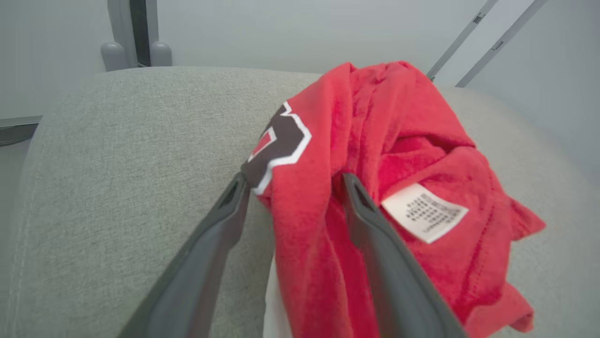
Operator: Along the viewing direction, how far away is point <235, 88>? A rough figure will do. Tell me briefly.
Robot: The range from the camera to point <235, 88> is 24 centimeters.
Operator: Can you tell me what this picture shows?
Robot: A gripper's two dark fingers are around a crumpled red cloth item with a white label, on a grey fabric surface.
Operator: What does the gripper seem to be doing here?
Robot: Picking up or handling a cloth item
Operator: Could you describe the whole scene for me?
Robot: A bunched-up red cloth item with a black, white and red graphic and a white printed tag rests on a grey, fabric-like surface. Two dark, blurry gripper fingers reach in from the bottom of the view on either side of part of the cloth. Behind it are plain pale surfaces, with a dark vertical strip near the top left.
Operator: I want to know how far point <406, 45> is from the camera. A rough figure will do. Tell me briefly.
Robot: Seen from the camera, point <406, 45> lies at a depth of 81 centimeters.
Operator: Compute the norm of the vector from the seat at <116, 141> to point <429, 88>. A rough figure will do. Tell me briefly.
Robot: Going straight from the seat at <116, 141> to point <429, 88> covers 23 centimeters.
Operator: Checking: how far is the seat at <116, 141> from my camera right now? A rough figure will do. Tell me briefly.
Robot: Relative to the camera, the seat at <116, 141> sits at a depth of 17 centimeters.
